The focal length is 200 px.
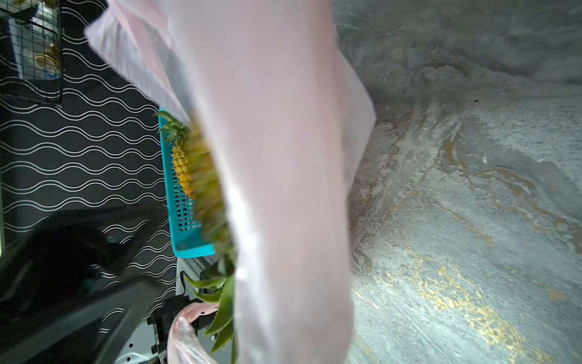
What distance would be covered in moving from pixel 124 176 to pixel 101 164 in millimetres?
58

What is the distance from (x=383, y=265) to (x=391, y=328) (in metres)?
0.066

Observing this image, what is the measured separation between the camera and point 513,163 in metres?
0.172

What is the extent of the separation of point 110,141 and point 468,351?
2.536 feet

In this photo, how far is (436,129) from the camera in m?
0.208

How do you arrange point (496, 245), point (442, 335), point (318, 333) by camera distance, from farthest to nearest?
point (442, 335), point (496, 245), point (318, 333)

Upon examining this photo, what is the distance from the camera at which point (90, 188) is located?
0.540m

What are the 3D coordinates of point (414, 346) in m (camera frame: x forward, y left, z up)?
(0.224, -0.145, -0.172)

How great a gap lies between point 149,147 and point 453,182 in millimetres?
713

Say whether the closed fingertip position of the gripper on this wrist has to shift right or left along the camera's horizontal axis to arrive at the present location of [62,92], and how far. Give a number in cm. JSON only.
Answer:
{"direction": "left", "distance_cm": 50.6}

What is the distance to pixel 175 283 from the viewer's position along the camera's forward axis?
0.742 metres

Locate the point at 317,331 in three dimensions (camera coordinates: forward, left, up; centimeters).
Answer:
(10.1, -1.7, -7.1)

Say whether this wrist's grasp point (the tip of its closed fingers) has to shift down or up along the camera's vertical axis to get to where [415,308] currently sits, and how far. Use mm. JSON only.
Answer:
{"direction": "down", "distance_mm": 82}

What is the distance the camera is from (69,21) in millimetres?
452

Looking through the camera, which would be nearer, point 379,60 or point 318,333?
point 318,333

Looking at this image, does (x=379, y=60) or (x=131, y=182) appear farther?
(x=131, y=182)

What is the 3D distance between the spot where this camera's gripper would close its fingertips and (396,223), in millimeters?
191

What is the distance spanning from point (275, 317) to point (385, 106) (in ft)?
0.786

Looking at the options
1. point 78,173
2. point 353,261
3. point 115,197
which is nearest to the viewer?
point 353,261

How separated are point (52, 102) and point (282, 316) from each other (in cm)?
67.2

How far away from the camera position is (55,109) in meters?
0.466

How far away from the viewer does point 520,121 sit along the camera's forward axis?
0.556 ft

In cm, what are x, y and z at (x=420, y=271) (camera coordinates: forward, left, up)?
(21.9, -14.9, -9.3)

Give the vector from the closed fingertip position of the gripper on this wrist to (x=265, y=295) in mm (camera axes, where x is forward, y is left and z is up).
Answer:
(1, 9, -1)

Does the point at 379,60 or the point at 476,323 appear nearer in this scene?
the point at 476,323

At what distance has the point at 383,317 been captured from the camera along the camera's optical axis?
0.806 ft

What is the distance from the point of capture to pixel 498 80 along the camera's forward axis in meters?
0.178
